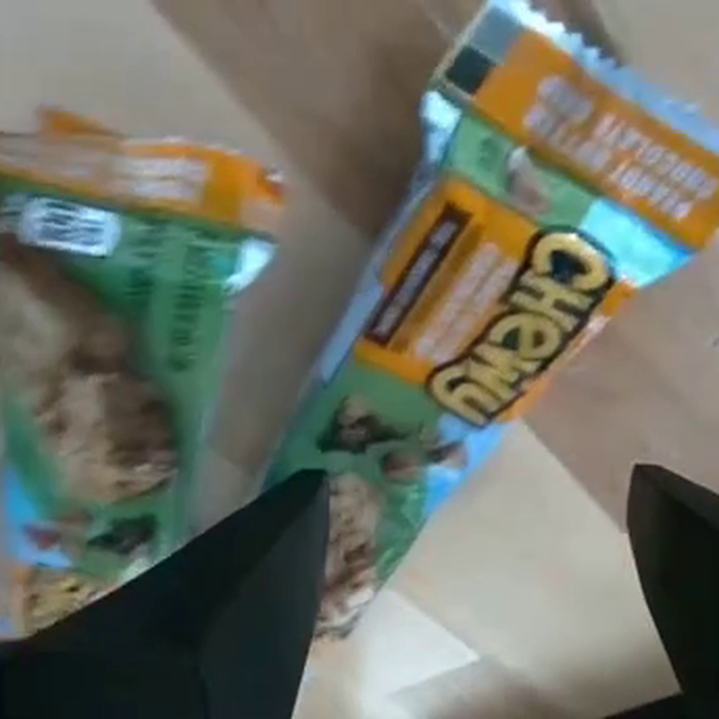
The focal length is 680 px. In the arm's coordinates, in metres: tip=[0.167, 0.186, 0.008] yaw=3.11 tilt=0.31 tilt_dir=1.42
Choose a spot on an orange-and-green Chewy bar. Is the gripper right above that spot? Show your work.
Orange-and-green Chewy bar: at (519, 334)
Going straight down, the gripper lands at: (476, 465)
Error right in the image ≈ 0.005 m
Error up in the image ≈ 0.025 m
Image right, in the arm's axes = (cos(yaw), sin(yaw)) = (cos(3.11), sin(3.11)) = (-1.000, 0.032)
Image up, in the arm's axes = (-sin(yaw), cos(yaw)) = (-0.032, -1.000)
Move = error right * image right + error up * image up = 0.005 * (-1.000, 0.032) + 0.025 * (-0.032, -1.000) = (-0.006, -0.025) m
Target = tip + move = (0.167, 0.186) + (-0.006, -0.025) = (0.161, 0.161) m
Length of the move = sqrt((-0.006)^2 + (-0.025)^2) = 0.026 m
Lined up (within 0.02 m)? 0.026 >= 0.02, so no
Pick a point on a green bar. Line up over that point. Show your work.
Green bar: at (92, 397)
Going straight down, the gripper lands at: (476, 465)
Error right in the image ≈ -0.062 m
Error up in the image ≈ 0.011 m
Image right, in the arm's axes = (cos(yaw), sin(yaw)) = (cos(3.11), sin(3.11)) = (-1.000, 0.032)
Image up, in the arm's axes = (-sin(yaw), cos(yaw)) = (-0.032, -1.000)
Move = error right * image right + error up * image up = -0.062 * (-1.000, 0.032) + 0.011 * (-0.032, -1.000) = (0.062, -0.013) m
Target = tip + move = (0.167, 0.186) + (0.062, -0.013) = (0.229, 0.173) m
Length of the move = sqrt(0.062^2 + (-0.013)^2) = 0.063 m
Lined up already (within 0.02 m)? 0.063 >= 0.02, so no
